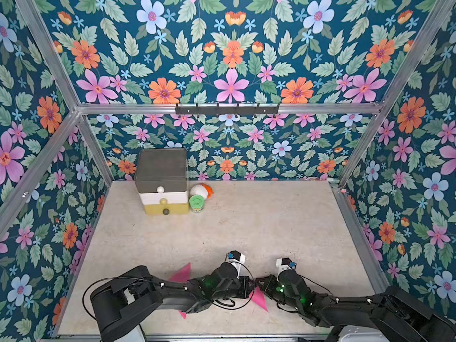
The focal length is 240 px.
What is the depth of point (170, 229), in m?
1.051
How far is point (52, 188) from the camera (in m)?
0.852
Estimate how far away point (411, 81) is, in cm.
83.9
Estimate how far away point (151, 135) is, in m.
1.059
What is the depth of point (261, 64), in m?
0.835
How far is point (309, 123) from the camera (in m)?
1.015
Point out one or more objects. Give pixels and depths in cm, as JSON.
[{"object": "small drawer cabinet", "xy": [161, 184], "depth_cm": 95.6}, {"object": "green lidded can", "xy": [197, 203], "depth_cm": 107.0}, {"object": "black hook rail", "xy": [197, 111], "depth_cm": 93.1}, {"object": "orange white plush toy", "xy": [200, 189], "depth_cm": 111.9}]
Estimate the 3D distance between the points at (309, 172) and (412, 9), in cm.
66.5
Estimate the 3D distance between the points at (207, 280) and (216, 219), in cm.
41.7
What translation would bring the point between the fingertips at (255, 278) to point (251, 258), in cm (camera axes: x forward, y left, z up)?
7.2, 0.2, 5.6
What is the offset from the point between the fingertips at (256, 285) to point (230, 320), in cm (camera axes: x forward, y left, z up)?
-1.4, 9.1, -11.3
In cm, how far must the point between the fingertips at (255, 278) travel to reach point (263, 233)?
22.1
